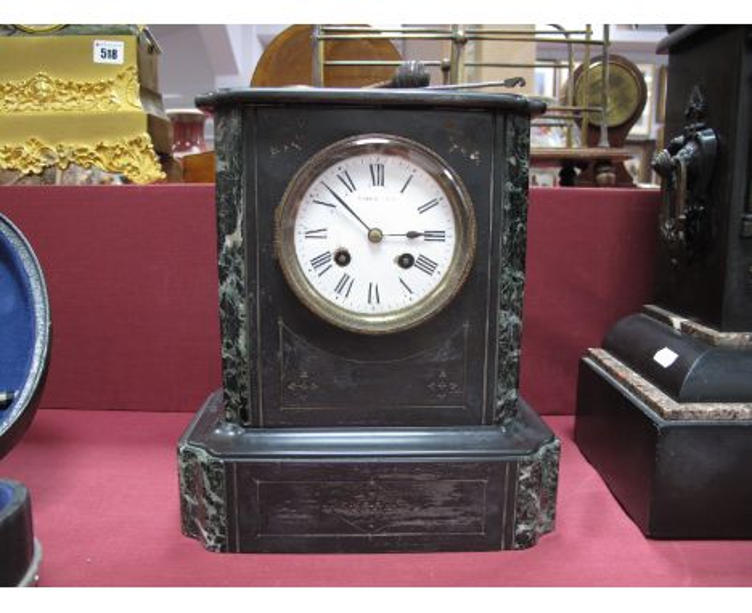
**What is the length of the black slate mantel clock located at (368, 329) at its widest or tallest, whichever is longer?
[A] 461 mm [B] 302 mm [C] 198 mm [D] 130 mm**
[B] 302 mm

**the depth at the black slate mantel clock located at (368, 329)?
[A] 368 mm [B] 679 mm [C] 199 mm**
[B] 679 mm

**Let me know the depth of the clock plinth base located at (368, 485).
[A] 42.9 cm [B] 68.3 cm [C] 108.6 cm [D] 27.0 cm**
[B] 68.3 cm

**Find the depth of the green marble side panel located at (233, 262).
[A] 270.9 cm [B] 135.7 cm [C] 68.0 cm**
[C] 68.0 cm

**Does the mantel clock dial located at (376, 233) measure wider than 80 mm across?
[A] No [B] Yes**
[B] Yes

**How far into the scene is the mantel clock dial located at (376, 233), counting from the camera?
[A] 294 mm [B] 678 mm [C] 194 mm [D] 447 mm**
[B] 678 mm

